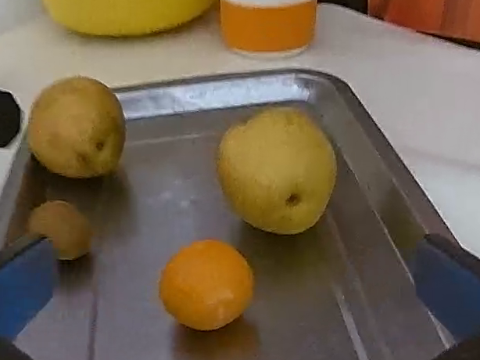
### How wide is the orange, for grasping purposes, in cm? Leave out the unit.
3.6

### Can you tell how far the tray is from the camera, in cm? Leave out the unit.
34.5

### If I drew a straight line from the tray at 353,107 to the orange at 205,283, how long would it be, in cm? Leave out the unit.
17.5

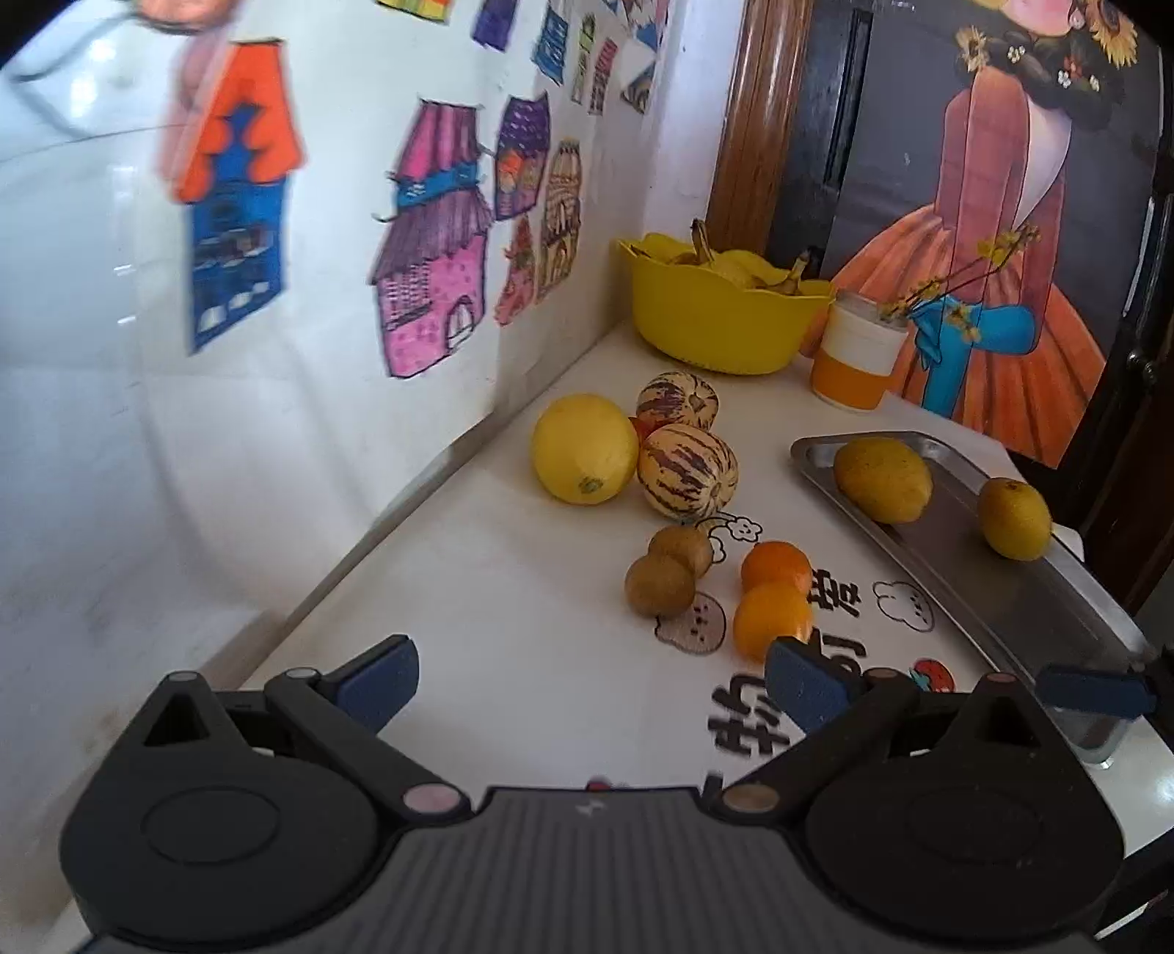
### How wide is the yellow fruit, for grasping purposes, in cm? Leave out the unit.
5.4

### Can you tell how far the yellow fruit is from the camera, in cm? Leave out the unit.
25.9

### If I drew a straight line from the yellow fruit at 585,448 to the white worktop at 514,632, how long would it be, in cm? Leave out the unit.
9.7

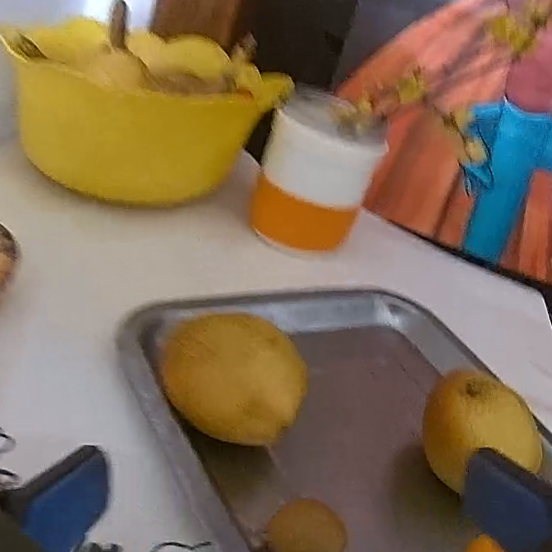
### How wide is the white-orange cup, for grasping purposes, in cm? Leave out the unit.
7.8

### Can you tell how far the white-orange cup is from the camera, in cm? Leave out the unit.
41.3

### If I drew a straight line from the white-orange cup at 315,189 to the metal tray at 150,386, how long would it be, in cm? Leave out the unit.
20.6

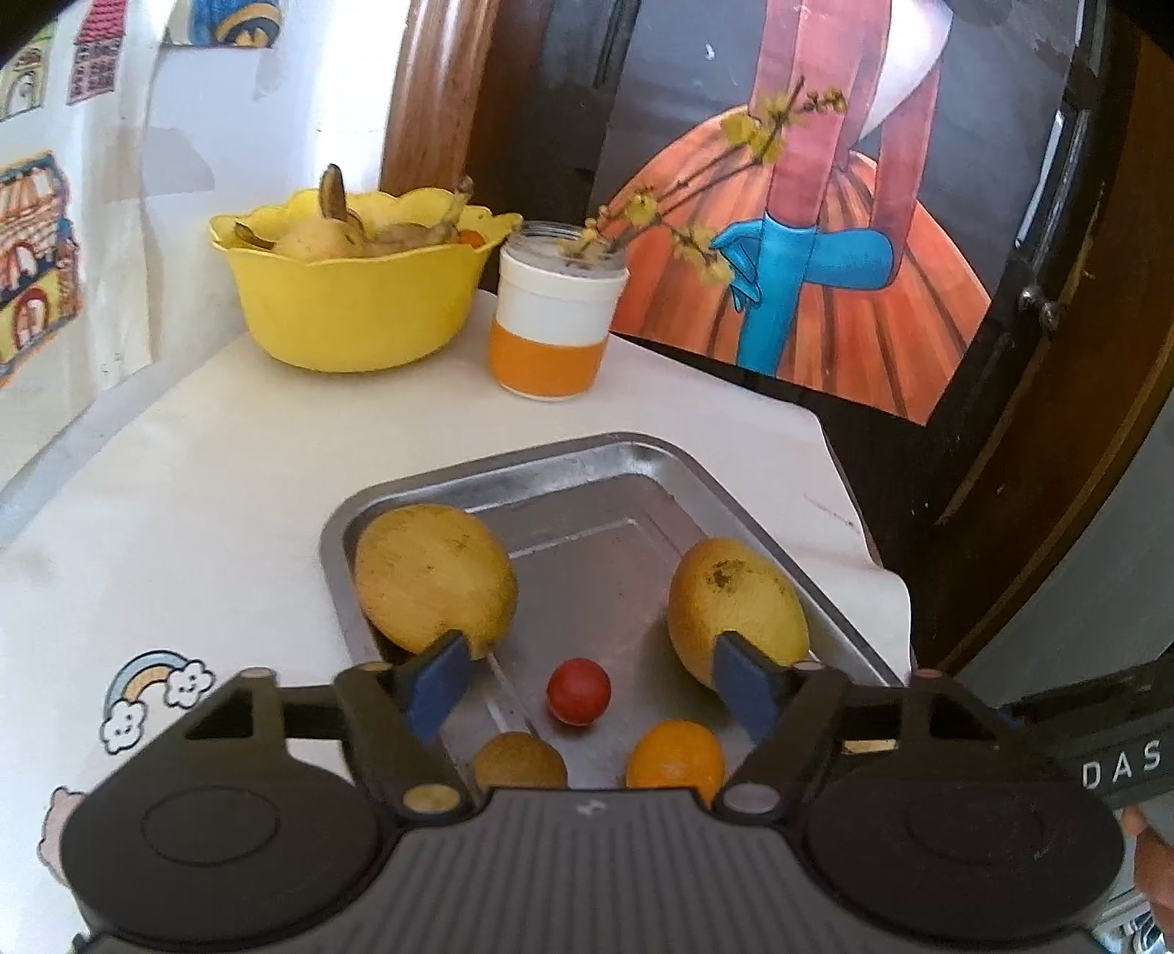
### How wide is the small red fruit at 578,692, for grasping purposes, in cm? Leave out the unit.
2.4

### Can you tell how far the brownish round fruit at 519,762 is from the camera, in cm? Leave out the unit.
15.5

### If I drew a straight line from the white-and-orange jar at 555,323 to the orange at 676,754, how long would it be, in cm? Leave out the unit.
25.7

